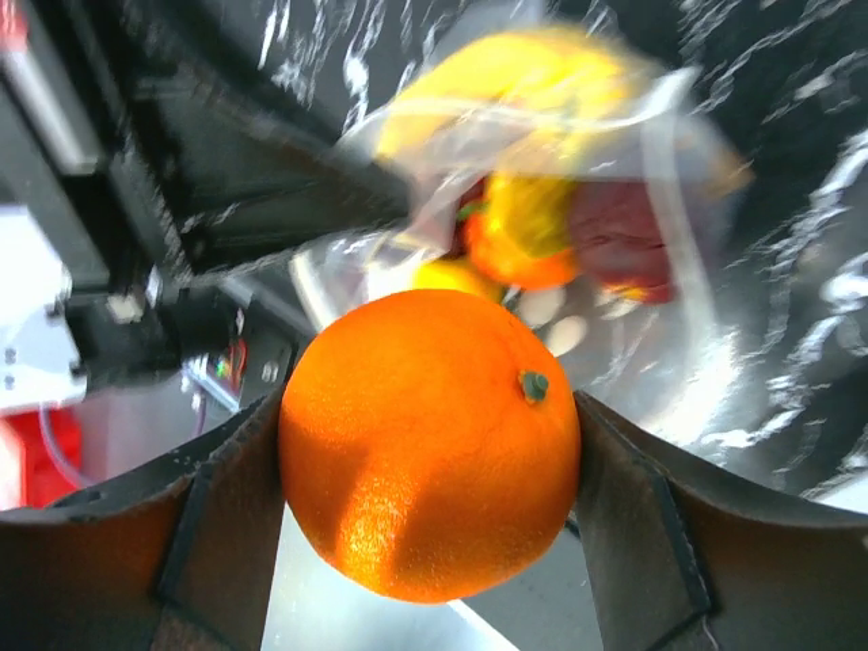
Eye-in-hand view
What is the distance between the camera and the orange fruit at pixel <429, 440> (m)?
0.108 m.
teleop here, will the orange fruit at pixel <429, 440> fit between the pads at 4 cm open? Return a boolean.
False
